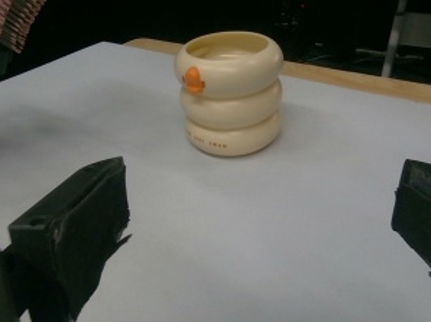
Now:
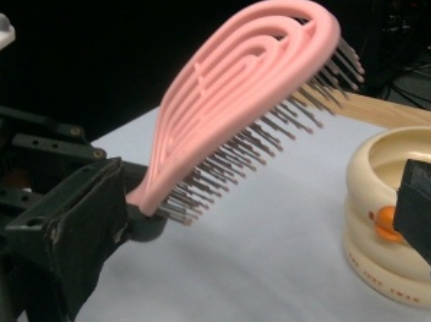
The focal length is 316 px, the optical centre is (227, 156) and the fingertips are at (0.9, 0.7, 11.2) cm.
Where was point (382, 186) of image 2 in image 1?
[191, 59]
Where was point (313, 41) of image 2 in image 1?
out of view
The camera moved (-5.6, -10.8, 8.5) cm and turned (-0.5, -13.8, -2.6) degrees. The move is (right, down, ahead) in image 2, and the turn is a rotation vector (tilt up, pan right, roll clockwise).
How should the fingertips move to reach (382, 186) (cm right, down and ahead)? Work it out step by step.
Match in image 1: (191, 59)
Lens distortion: small
Without the rotation = (191, 59) rotated by (0.5, 13.8, 2.6) degrees = (272, 56)
Disparity in y = 56 - 186 = -130 px
Pixels from centre = 56 - 156 = -100 px
Depth = (focal length × move down - pixels from centre × move ahead) / disparity = (316 × (-10.8) - (-100) × 8.5) / (-130) = (-3412.8 - (-850)) / (-130) = -2562.8 / (-130) = 19.7 cm
Right of the camera = (x - centre x) × depth / focal length = (382 - 227) × 19.7 / 316 = 9.7 cm
Down from the camera = (y - centre y) × depth / focal length = (186 - 156) × 19.7 / 316 = 1.9 cm
Offset = (right, down, depth) - fingertips = (9.7, 1.9, 19.7) - (0.9, 0.7, 11.2) = (8.8, 1.2, 8.5) cm
Between the fingers? no
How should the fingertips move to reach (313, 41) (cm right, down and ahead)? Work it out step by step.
Match in image 1: out of view, so can't triangulate
Depth ≈ 9.8 cm
Right of the camera = (x - centre x) × depth / focal length = (313 - 227) × 9.8 / 316 = 2.7 cm
Down from the camera = (y - centre y) × depth / focal length = (41 - 156) × 9.8 / 316 = -3.6 cm
Offset = (right, down, depth) - fingertips = (2.7, -3.6, 9.8) - (0.9, 0.7, 11.2) = (1.8, -4.3, -1.4) cm
Between the fingers? no
